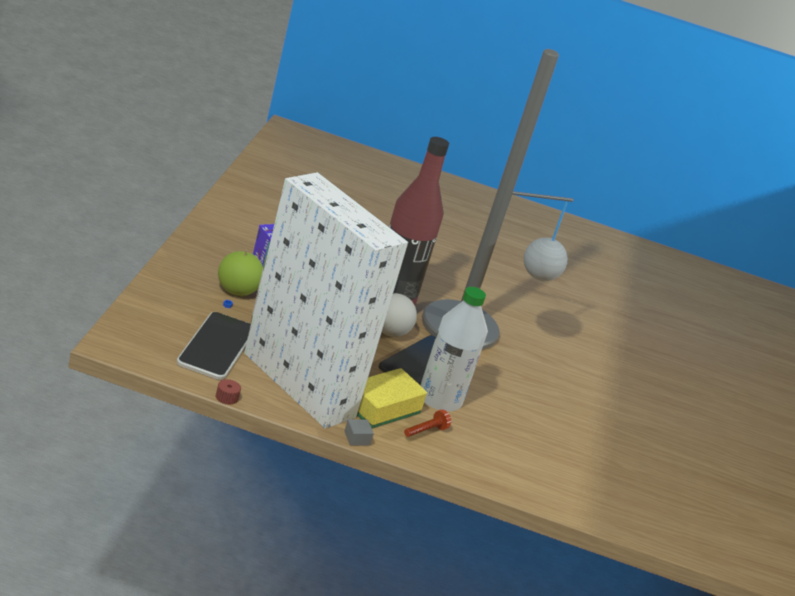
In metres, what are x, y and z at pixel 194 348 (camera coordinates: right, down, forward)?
(-0.288, 0.072, 1.889)

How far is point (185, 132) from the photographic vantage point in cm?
397.7

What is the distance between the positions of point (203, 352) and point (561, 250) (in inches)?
21.93

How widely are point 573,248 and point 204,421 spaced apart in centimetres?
90.9

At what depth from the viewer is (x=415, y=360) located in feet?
6.581

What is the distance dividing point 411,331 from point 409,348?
6.1 cm

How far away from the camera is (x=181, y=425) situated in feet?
9.276

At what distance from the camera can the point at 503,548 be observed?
108.42 inches

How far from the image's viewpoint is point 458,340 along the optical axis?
1.866m

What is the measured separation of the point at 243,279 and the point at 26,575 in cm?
76.4

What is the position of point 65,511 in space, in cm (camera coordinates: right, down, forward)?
(-62.9, 40.5, 252.7)

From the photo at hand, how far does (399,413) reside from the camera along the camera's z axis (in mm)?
1872

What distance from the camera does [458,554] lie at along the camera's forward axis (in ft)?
8.872

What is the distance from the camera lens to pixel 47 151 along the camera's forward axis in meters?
3.670

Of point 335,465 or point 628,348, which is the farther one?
point 335,465

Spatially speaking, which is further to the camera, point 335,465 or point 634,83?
point 335,465

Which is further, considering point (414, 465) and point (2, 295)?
point (2, 295)
